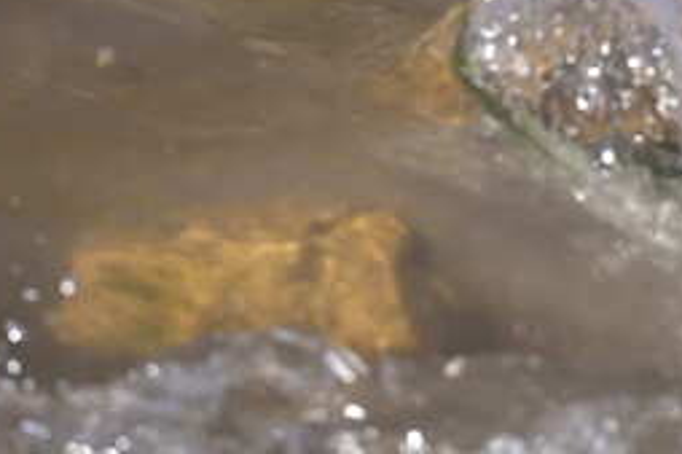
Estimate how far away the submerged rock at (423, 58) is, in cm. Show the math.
Edge pixels: (456, 3), (456, 125)
Actual size ≈ 20.7 cm
Size in pixels = 125 − 3 = 122 px
Focal length ≈ 1840 px
Depth = focal length × actual size / size in pixels = 1840 × 20.7 / 122 = 312.2 cm
